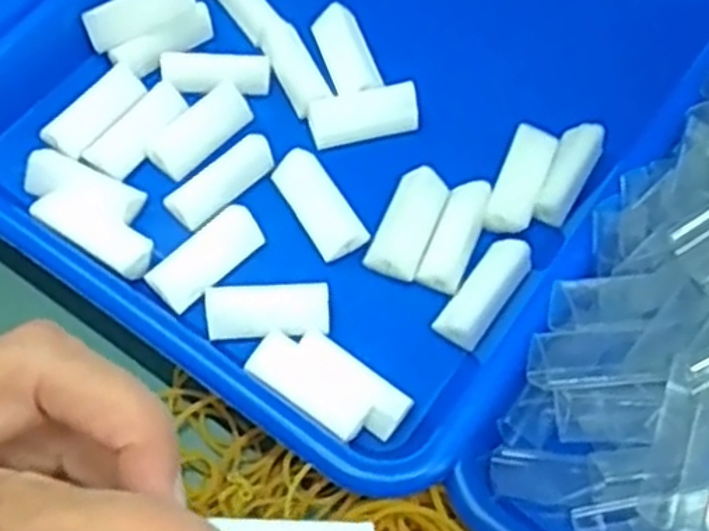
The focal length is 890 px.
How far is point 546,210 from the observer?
1.187ft

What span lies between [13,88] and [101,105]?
0.039 metres

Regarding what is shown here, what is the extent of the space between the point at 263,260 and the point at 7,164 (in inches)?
4.63

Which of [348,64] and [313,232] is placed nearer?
[313,232]

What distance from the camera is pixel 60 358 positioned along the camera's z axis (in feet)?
0.574

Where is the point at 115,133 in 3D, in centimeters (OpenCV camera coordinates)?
(-9.9, -5.5, 37.0)

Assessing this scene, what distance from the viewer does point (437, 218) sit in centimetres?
35.9

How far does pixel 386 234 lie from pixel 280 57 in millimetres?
98

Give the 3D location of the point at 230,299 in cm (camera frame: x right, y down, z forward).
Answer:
(-4.6, 1.3, 33.2)

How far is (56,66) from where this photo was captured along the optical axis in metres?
0.384

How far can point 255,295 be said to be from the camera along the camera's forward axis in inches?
13.06

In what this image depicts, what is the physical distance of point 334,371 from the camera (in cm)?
32.2

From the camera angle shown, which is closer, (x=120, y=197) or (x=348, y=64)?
(x=120, y=197)

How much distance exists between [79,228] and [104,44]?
0.093 meters

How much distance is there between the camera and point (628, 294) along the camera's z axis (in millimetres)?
327

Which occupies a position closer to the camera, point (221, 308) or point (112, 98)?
point (221, 308)

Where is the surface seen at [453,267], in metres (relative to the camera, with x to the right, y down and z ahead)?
(0.039, 0.001, 0.349)

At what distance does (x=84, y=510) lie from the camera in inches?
6.22

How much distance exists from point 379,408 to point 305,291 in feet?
0.169

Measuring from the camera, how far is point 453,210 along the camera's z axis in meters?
0.358

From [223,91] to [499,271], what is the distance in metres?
0.137
